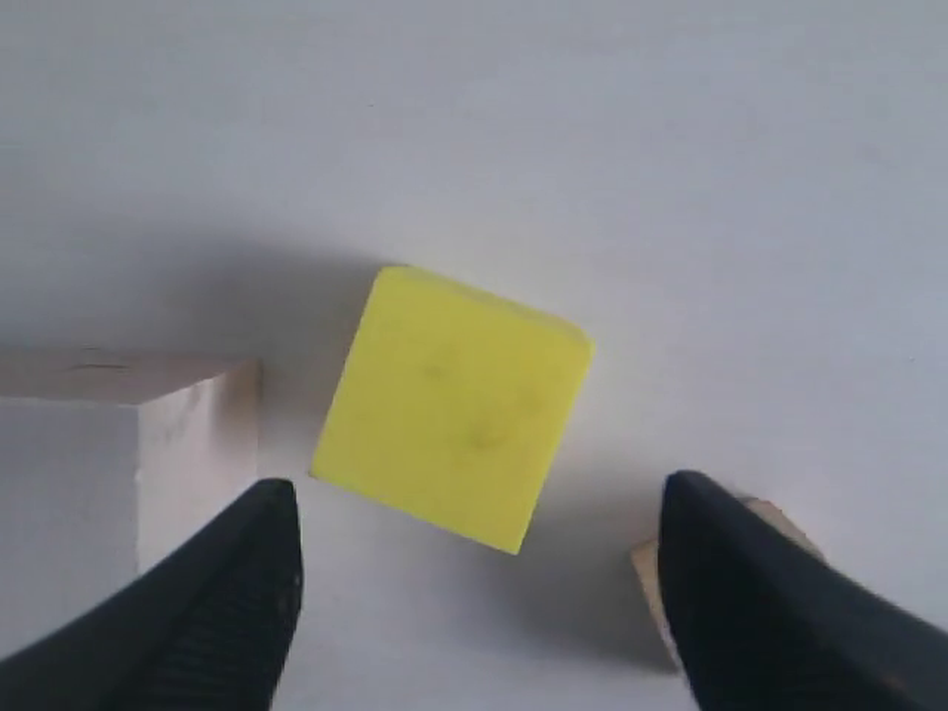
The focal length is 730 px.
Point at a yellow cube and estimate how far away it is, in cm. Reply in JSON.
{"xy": [459, 385], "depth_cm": 19.1}
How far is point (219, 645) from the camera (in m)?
0.095
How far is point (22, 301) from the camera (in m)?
0.259
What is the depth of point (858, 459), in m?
0.242
